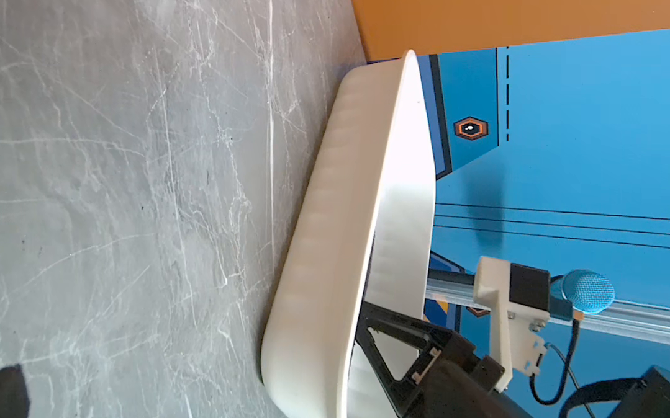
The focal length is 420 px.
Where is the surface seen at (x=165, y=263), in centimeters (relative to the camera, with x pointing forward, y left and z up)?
(21.7, 9.2, -2.9)

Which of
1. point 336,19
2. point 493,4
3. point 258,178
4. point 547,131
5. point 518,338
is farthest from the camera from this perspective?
point 547,131

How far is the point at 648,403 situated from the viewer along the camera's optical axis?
11.83 inches

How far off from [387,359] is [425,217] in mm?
234

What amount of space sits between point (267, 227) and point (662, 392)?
0.792 feet

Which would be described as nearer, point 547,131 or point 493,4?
point 493,4

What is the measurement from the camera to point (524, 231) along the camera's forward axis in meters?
0.833

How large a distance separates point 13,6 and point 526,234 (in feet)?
2.748

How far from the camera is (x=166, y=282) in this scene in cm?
21.9

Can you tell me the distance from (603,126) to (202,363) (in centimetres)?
57.7

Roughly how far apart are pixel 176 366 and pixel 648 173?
2.186 feet

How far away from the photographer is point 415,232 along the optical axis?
578mm

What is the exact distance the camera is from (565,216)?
77.6 centimetres

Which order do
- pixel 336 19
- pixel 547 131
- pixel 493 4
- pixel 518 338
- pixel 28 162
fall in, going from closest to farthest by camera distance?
pixel 28 162, pixel 518 338, pixel 336 19, pixel 493 4, pixel 547 131

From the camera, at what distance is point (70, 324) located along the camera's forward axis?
0.534 ft

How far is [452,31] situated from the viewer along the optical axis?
0.530 m

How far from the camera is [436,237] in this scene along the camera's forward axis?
91.6 centimetres

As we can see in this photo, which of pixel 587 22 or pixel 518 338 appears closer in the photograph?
pixel 518 338

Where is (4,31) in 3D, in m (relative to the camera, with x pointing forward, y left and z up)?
(0.123, 0.119, 0.060)

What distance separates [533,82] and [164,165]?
513mm

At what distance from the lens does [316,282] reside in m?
0.318

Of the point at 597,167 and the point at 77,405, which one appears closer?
the point at 77,405

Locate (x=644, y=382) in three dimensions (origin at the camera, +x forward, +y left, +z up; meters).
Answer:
(0.309, -0.172, -0.091)
